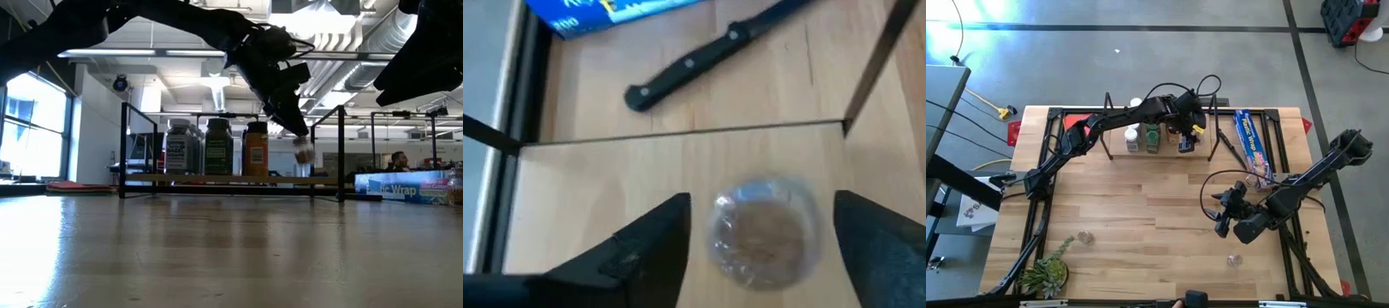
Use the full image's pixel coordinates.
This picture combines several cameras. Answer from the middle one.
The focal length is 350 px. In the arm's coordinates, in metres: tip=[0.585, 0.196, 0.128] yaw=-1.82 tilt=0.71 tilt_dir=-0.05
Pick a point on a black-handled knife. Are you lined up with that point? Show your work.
Black-handled knife: pixel (731, 38)
Where the gripper would land, going straight down: (779, 233)
Gap right in the image ≈ -0.033 m
Gap up in the image ≈ 0.150 m
Image right, in the arm's axes = (cos(yaw), sin(yaw)) = (cos(-1.82), sin(-1.82)) = (-0.247, -0.969)
Image up, in the arm's axes = (-sin(yaw), cos(yaw)) = (0.969, -0.247)
Move = gap right * image right + gap up * image up = -0.033 * (-0.247, -0.969) + 0.150 * (0.969, -0.247) = (0.154, -0.005) m
Target = tip + move = (0.585, 0.196) + (0.154, -0.005) = (0.739, 0.191) m
Length of the move = sqrt(0.154^2 + (-0.005)^2) = 0.154 m
Lined up (within 0.02 m)? 0.154 >= 0.02, so no
